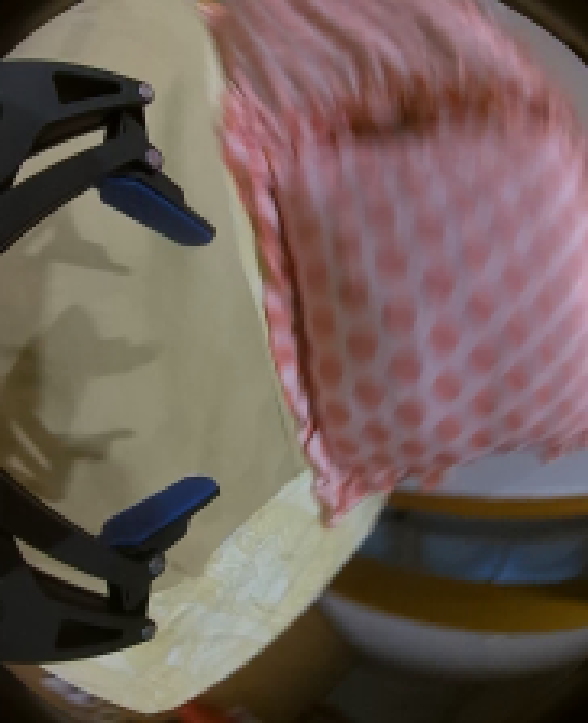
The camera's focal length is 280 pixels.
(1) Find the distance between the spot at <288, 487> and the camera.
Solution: Roughly 26.5 cm
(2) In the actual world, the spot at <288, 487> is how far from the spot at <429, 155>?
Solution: Roughly 33.9 cm
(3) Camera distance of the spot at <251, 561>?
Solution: Roughly 22.3 cm
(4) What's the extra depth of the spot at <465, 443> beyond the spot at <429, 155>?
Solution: Roughly 5.0 cm
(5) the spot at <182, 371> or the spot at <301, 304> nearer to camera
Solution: The spot at <182, 371>
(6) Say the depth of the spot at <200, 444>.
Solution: Roughly 20.5 cm
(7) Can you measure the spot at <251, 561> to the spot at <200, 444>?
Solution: Roughly 13.7 cm
